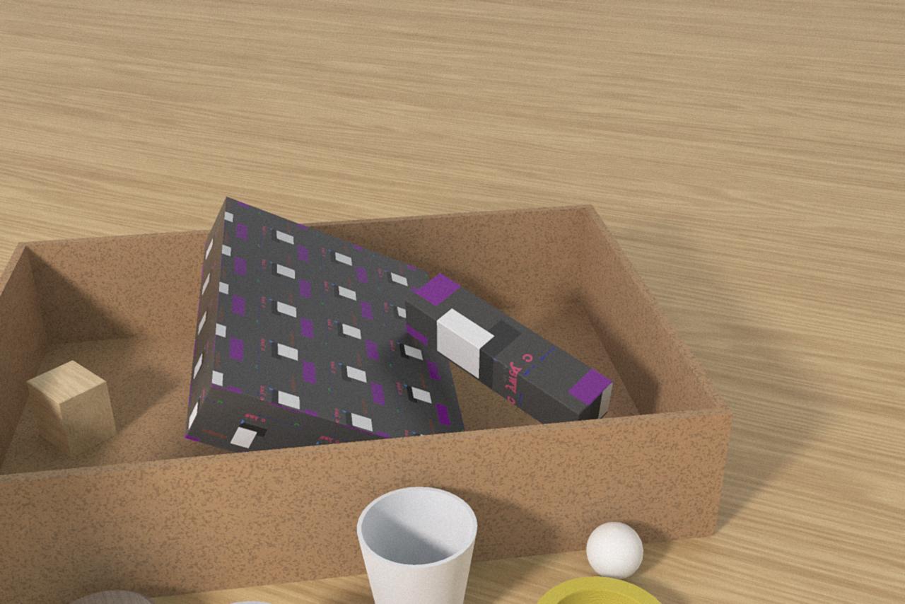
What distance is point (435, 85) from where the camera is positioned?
1905mm

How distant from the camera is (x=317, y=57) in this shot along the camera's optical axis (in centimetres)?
207.9

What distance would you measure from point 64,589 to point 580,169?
39.38 inches

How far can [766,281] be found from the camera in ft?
3.957

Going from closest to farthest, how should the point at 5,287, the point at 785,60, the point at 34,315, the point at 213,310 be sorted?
the point at 213,310 < the point at 5,287 < the point at 34,315 < the point at 785,60

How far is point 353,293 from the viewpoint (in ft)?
3.004

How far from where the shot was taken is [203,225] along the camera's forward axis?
1357mm

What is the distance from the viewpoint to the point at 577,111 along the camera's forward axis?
1.765 meters

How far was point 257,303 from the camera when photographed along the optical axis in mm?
826

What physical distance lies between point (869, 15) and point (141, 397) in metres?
2.021

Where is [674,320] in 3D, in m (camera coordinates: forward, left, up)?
(1.125, -0.246, -0.021)

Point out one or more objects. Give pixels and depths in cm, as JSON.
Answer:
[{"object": "ball", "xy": [614, 550], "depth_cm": 75.5}, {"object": "box", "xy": [308, 342], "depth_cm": 81.7}]

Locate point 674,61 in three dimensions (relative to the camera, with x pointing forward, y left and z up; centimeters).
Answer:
(203.7, -44.5, 48.3)

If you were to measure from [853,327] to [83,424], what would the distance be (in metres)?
0.797

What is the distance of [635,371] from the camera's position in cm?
96.8

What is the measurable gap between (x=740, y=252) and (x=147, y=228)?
0.772 meters

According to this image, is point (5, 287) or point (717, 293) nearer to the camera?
point (5, 287)

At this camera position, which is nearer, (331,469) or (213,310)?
(331,469)
